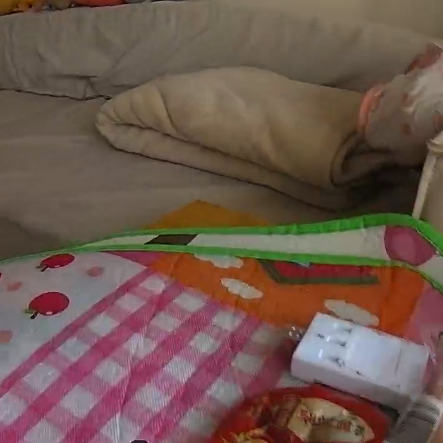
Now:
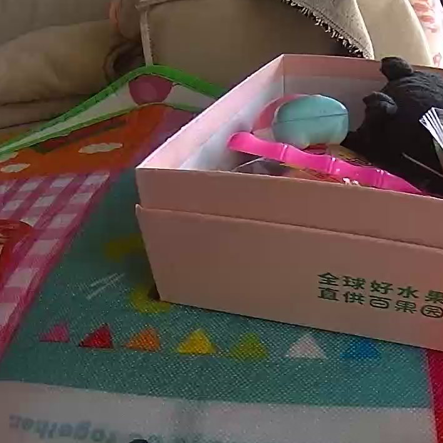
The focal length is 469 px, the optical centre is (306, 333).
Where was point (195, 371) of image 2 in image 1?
out of view
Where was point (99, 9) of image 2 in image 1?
[314, 68]
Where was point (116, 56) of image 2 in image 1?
[346, 153]
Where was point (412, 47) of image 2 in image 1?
out of view
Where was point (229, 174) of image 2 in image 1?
out of view
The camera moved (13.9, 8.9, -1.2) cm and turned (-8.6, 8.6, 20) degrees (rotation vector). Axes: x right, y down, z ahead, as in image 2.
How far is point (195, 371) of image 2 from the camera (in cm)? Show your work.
Same point in image 1: out of view, so can't triangulate
Depth ≈ 17.9 cm
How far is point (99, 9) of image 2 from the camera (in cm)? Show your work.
Same point in image 1: (314, 68)
Lens distortion: too large to triangulate
Depth ≈ 77.2 cm
